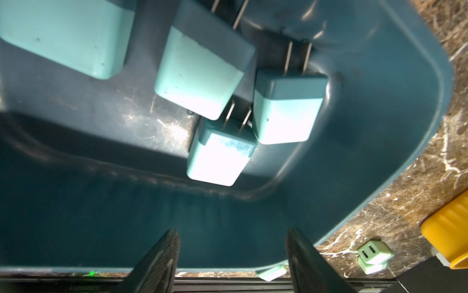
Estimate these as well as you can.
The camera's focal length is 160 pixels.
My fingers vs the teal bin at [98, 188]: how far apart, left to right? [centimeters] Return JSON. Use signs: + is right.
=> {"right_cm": -9.8}
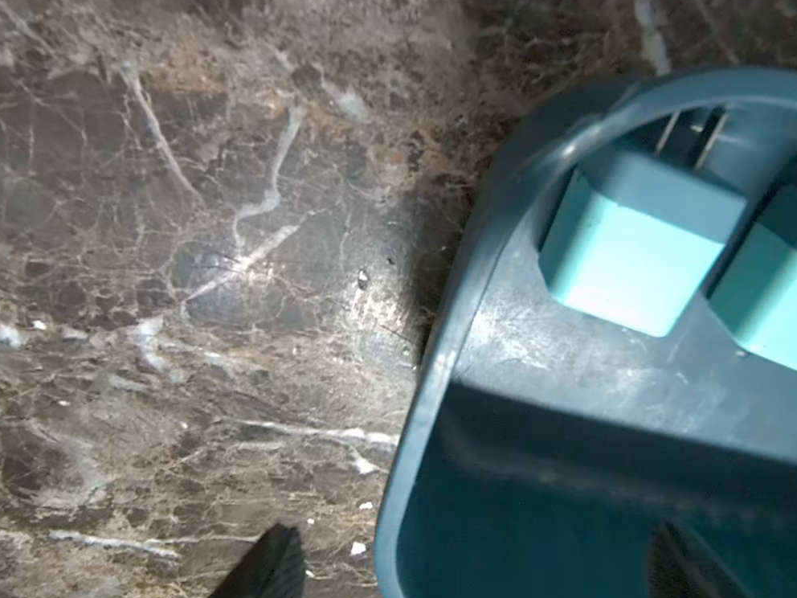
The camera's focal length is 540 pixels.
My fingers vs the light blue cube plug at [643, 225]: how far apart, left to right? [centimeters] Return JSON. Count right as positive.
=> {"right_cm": 4.5}
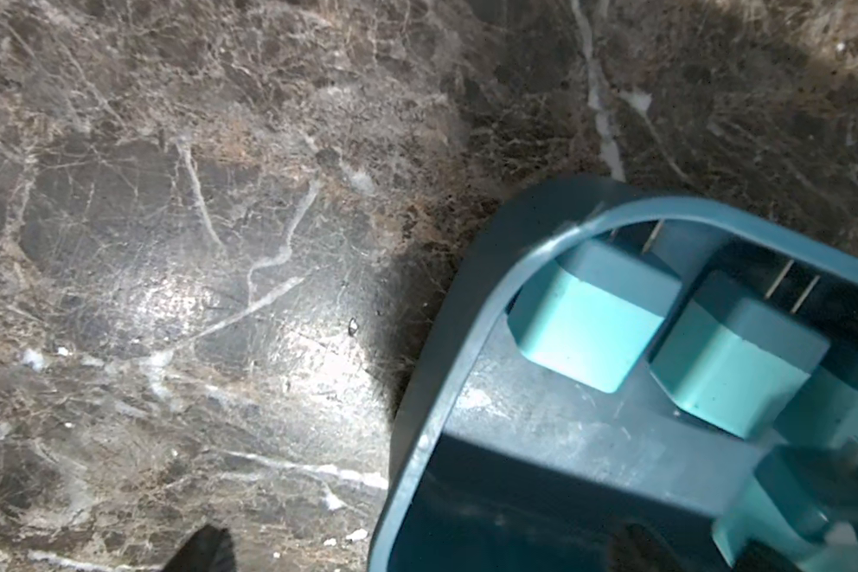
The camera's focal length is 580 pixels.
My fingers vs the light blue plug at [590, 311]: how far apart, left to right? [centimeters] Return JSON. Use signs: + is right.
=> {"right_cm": 5.6}
